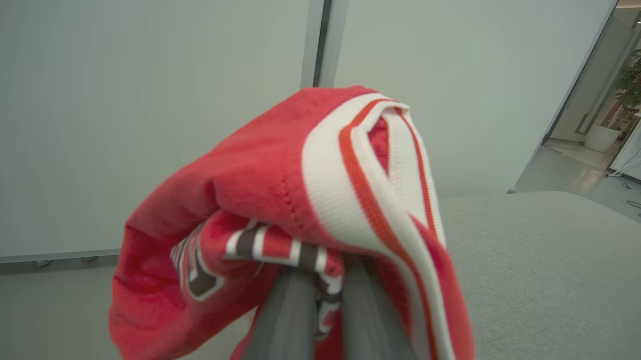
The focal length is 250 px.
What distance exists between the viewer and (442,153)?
851 millimetres

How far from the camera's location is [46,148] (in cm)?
48.5

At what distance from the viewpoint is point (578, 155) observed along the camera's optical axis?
3.09 meters

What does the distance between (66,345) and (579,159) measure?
15.438 feet

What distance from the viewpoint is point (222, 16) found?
478 mm

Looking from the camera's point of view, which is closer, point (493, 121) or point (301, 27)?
point (301, 27)

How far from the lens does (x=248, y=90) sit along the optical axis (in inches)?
22.28

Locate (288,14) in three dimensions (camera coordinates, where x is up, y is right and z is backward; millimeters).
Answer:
(352, -65, -512)

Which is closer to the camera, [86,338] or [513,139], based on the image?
[86,338]

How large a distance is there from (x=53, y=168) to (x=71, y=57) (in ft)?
0.81

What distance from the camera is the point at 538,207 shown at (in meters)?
0.63

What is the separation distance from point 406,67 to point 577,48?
69.5 centimetres

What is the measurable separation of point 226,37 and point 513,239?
27.45 inches

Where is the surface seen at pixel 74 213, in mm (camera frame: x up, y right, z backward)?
(-81, -590, -565)

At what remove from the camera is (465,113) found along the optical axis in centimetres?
79.1

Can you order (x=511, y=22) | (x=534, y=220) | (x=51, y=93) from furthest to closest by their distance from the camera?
(x=511, y=22)
(x=534, y=220)
(x=51, y=93)

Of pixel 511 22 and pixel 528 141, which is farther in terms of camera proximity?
pixel 528 141

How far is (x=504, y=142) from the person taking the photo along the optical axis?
919mm

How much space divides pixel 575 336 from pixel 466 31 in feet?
2.31

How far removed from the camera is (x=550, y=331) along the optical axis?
28.1 cm

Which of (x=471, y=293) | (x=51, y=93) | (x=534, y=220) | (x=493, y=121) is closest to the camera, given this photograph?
(x=471, y=293)

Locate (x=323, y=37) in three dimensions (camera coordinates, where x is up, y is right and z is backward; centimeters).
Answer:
(33.1, 1.0, -56.3)

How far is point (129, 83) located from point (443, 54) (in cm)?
76.0
